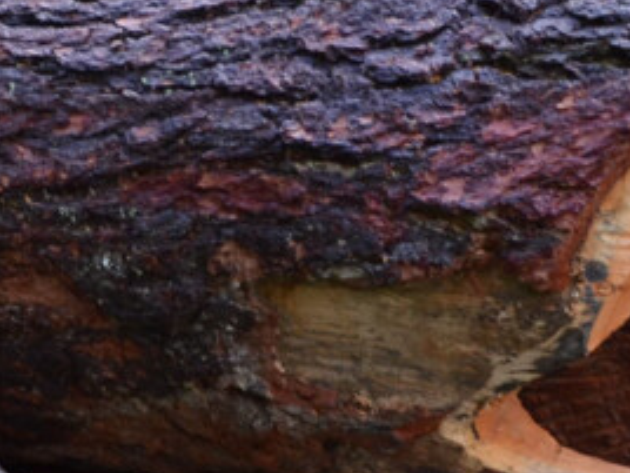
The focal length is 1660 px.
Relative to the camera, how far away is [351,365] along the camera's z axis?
3.07 meters

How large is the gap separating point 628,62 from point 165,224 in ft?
2.81

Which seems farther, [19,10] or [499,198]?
[19,10]

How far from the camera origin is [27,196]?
3.22 m

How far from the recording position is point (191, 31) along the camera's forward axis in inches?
130

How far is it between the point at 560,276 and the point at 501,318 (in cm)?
13

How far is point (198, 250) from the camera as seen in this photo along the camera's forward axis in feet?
10.1

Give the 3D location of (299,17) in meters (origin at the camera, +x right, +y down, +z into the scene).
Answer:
(-0.03, -0.42, 3.24)

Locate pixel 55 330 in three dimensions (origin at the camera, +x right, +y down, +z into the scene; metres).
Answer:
(-0.52, 0.19, 3.29)

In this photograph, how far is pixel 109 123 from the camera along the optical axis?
3.20m

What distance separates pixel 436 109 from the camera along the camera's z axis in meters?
2.98

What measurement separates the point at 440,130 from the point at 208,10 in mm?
631

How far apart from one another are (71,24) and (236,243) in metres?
0.69

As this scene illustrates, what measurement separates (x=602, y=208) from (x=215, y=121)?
71cm

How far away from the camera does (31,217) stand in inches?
127

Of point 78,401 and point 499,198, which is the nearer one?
point 499,198

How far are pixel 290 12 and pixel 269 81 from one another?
0.21 m

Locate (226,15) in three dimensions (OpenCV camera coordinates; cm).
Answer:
(-18, -44, 331)

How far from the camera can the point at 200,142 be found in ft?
10.2

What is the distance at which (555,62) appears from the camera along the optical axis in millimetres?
2977
